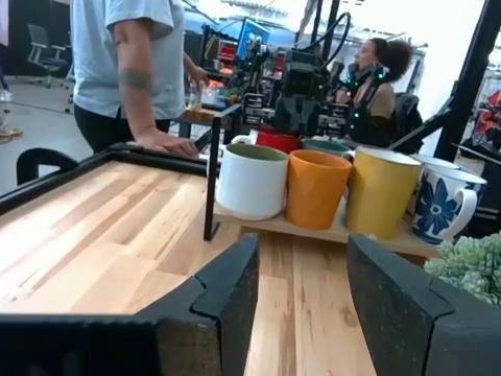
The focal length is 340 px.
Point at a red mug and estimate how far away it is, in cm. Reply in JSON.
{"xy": [280, 141], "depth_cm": 55.1}
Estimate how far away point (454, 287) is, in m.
0.071
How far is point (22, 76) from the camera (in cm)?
529.7
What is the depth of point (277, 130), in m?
0.563
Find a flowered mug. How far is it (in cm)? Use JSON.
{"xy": [452, 188], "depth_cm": 46.2}
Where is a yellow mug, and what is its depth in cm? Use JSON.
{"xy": [384, 171], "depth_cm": 45.2}
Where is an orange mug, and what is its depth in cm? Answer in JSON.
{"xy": [319, 170], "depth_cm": 44.9}
